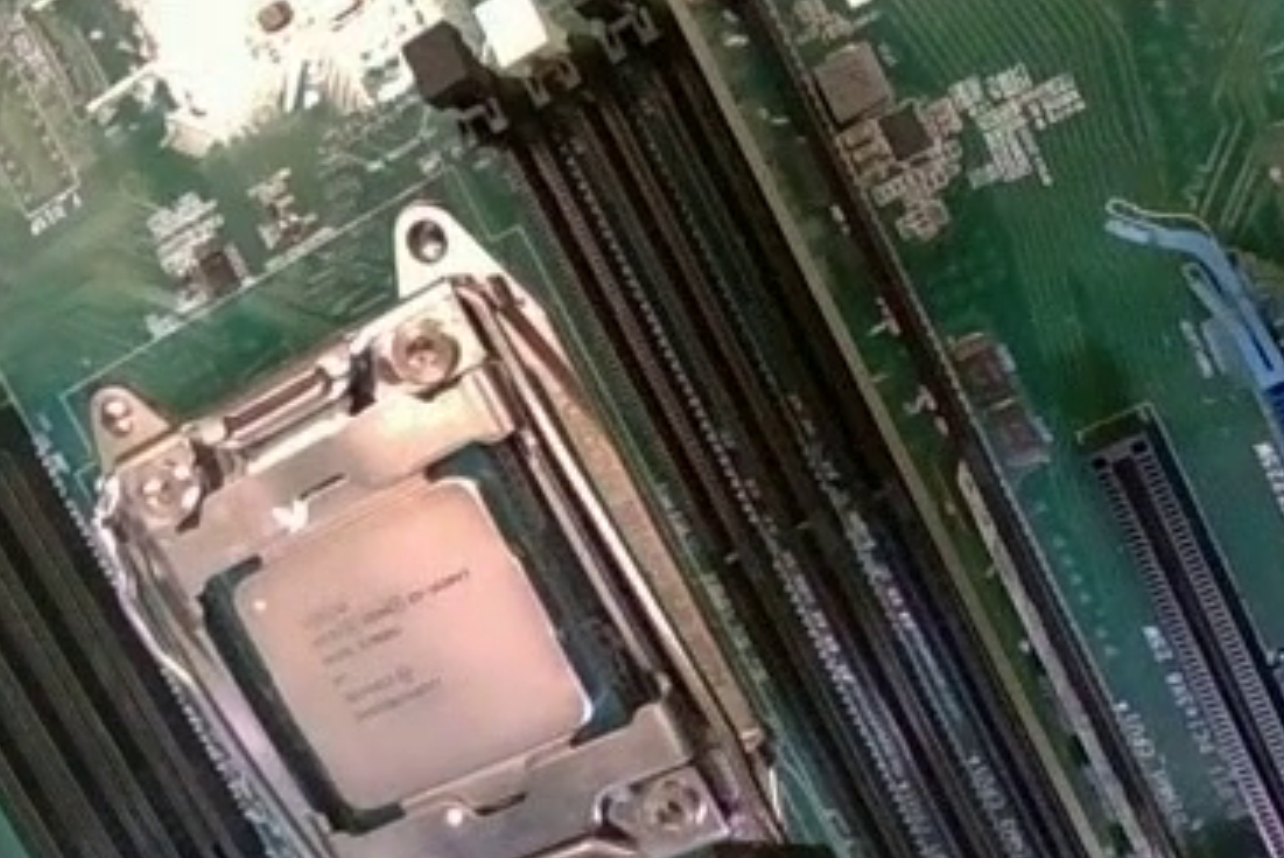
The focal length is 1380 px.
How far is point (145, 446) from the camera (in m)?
0.196
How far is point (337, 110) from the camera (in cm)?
18.0
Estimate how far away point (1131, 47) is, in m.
0.155
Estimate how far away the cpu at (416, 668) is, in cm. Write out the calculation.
Actual size ~ 4.1 cm
Edge pixels: (336, 508), (468, 771)
Size in the image = sqrt((468 - 336)**2 + (771 - 508)**2) = 294 px
Distance from the camera = focal length * actual size / size in the image = 1380 * 4.1 / 294 = 19.2 cm
